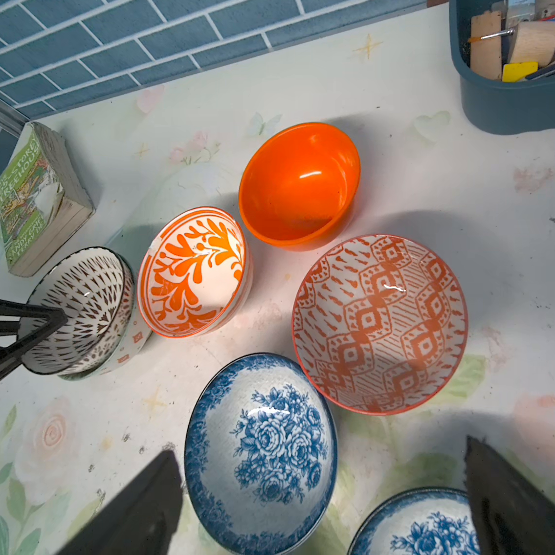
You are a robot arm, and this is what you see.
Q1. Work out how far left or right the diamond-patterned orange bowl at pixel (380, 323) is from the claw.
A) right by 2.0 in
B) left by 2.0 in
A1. A)

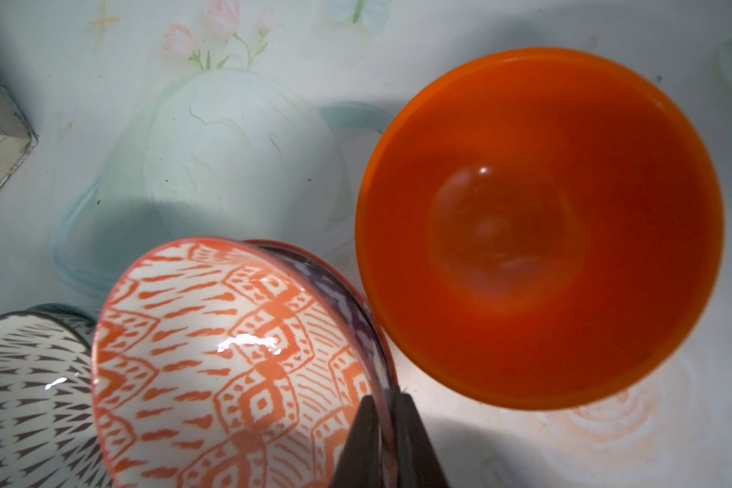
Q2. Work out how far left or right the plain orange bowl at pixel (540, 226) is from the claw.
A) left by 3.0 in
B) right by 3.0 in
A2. B)

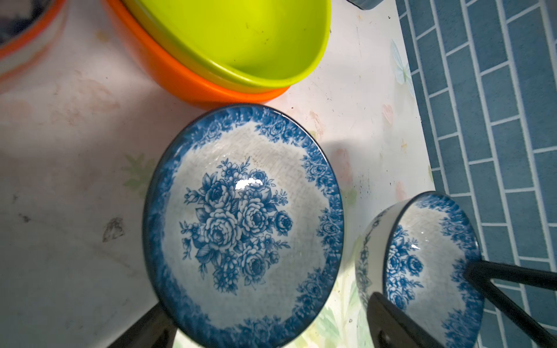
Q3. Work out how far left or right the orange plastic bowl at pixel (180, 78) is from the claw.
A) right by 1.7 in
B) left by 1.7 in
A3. B)

